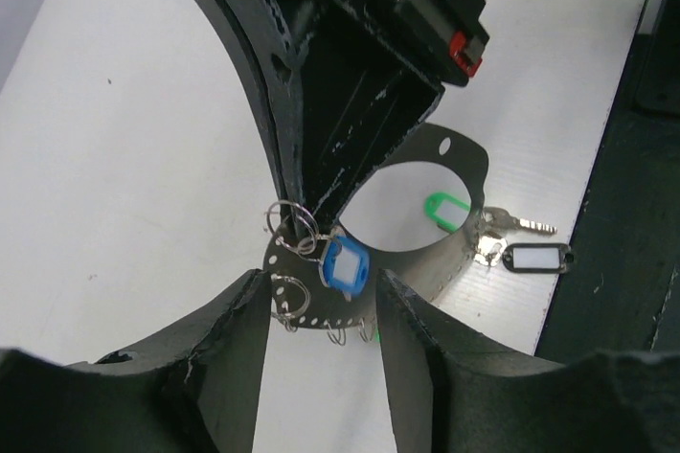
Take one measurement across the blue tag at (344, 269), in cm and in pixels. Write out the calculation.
True span ~ 2.3 cm
Edges: (337, 290), (354, 241)
Span in pixels = sqrt((354 - 337)**2 + (290 - 241)**2) = 52 px
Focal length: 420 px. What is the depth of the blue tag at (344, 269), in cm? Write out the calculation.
Depth = focal length * true span / span in pixels = 420 * 2.3 / 52 = 18.6 cm
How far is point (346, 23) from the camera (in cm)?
12.2
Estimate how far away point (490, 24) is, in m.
0.344
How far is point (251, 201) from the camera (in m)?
0.387
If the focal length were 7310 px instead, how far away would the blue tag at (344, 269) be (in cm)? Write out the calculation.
Depth = focal length * true span / span in pixels = 7310 * 2.3 / 52 = 323.3 cm
